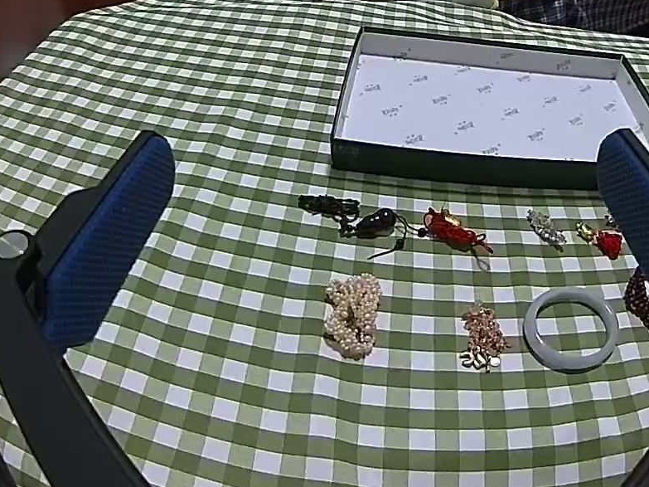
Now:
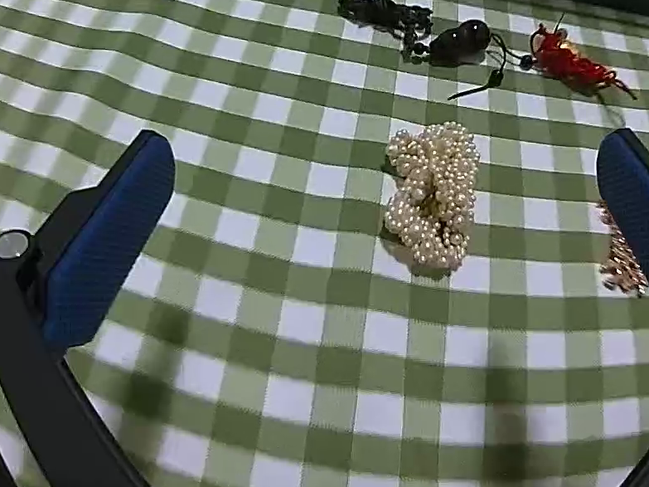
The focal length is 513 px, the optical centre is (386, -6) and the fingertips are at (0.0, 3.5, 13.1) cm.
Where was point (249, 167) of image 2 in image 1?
[247, 301]
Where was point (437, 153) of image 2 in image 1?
[354, 292]
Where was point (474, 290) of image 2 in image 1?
[378, 366]
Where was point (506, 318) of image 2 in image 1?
[397, 381]
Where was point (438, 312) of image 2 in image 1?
[356, 377]
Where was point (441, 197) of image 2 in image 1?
[357, 315]
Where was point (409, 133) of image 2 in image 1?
[339, 280]
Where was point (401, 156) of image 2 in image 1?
[334, 293]
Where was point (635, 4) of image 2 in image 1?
[514, 181]
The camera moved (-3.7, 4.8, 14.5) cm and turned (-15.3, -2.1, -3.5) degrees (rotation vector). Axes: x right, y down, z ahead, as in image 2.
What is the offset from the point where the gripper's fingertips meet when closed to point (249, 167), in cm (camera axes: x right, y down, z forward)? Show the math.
Match in image 1: (247, 301)
Lens distortion: too large to triangulate
Depth ≈ 18.3 cm
Right of the camera ≈ -5.3 cm
Down from the camera ≈ 6.6 cm
From the fingertips = (right, down, depth) − fingertips = (-5.3, 6.6, 18.3) − (0.0, 3.5, 13.1) = (-5.3, 3.1, 5.2) cm
Between the fingers? no
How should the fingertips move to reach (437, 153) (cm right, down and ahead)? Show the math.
Match in image 1: (354, 292)
Lens distortion: too large to triangulate
Depth ≈ 18.1 cm
Right of the camera ≈ 1.9 cm
Down from the camera ≈ 5.9 cm
From the fingertips = (right, down, depth) − fingertips = (1.9, 5.9, 18.1) − (0.0, 3.5, 13.1) = (1.9, 2.4, 5.0) cm
Between the fingers? no
